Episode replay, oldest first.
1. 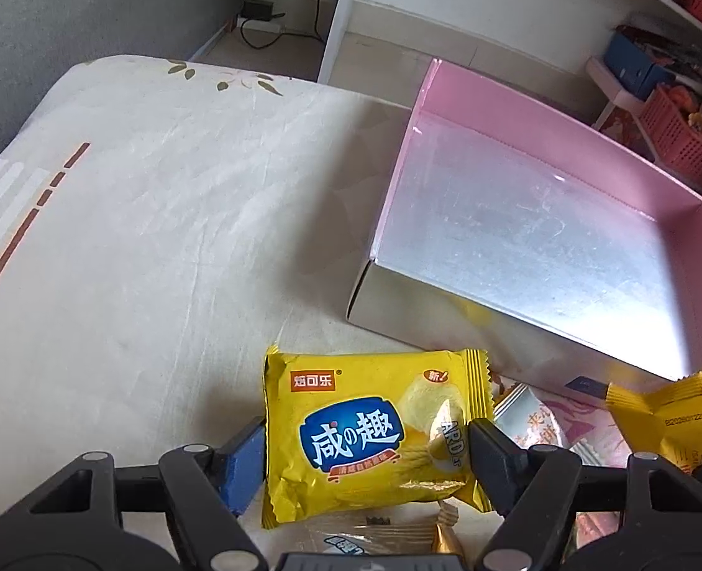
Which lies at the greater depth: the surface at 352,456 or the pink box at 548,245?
The pink box at 548,245.

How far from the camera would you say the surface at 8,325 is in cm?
16.8 centimetres.

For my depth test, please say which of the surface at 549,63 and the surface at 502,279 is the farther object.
The surface at 549,63.

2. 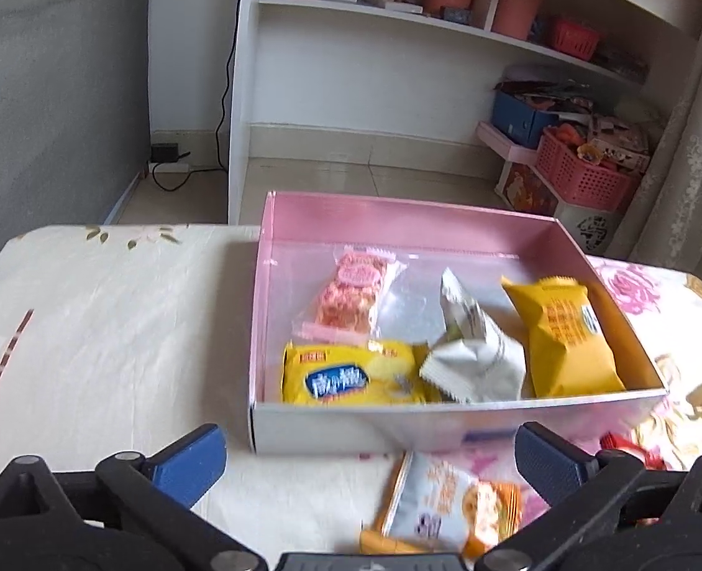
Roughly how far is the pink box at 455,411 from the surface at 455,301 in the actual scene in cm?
7.1 centimetres.

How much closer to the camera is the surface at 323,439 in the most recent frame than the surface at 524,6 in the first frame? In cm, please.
69.9 centimetres.

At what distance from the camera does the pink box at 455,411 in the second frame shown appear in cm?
21.3 centimetres.

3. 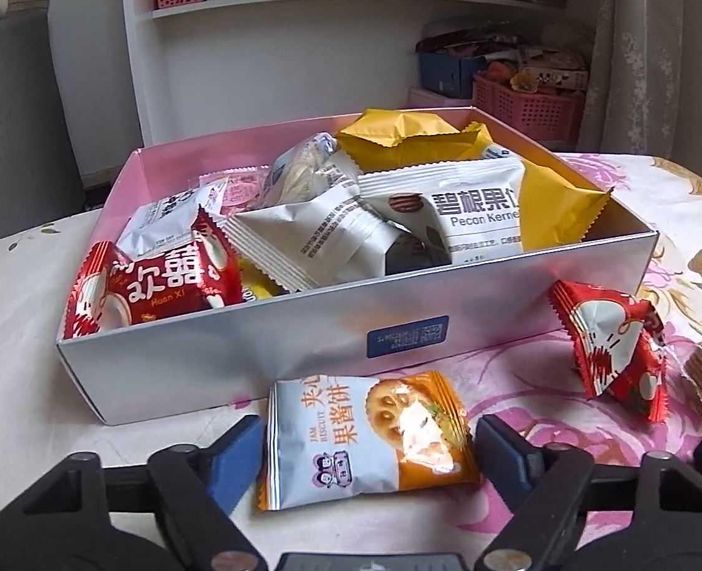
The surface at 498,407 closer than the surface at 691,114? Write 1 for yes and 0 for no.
1

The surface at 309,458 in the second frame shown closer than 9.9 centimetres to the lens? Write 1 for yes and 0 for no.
0

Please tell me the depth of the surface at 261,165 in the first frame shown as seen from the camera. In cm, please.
25.2 centimetres.

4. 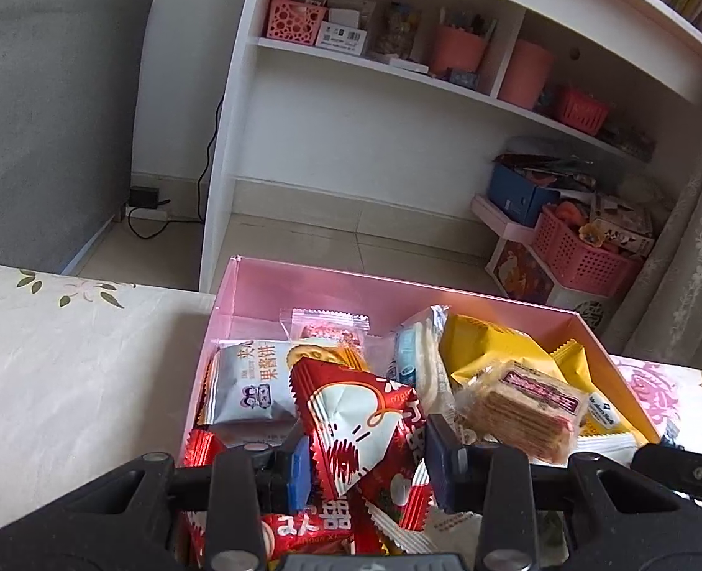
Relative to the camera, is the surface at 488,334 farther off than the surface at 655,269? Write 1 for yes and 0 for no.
0

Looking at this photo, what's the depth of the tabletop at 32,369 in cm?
20.8 centimetres.

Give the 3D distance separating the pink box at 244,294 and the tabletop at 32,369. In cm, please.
13.9 centimetres.

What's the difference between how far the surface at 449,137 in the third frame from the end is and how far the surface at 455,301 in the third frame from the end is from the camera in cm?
97.9 centimetres.

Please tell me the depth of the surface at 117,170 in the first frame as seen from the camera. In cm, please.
22.8 centimetres.

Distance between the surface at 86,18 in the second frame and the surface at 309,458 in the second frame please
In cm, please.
70.0 centimetres.

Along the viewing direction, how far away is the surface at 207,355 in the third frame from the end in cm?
27.3 centimetres.

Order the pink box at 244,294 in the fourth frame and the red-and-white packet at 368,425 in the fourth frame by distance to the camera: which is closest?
The red-and-white packet.

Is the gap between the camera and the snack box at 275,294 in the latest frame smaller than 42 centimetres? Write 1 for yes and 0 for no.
1

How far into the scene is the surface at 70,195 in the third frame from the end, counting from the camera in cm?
61.0 centimetres.

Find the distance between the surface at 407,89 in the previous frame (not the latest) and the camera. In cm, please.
117.5 centimetres.

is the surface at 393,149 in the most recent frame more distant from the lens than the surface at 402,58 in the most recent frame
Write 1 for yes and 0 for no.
1

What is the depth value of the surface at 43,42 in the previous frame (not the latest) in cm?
70.6 centimetres.

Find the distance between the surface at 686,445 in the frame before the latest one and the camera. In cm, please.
14.0 centimetres.

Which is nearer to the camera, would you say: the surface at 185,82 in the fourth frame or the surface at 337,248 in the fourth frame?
The surface at 185,82 in the fourth frame.

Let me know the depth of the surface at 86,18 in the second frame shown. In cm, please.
53.3 centimetres.

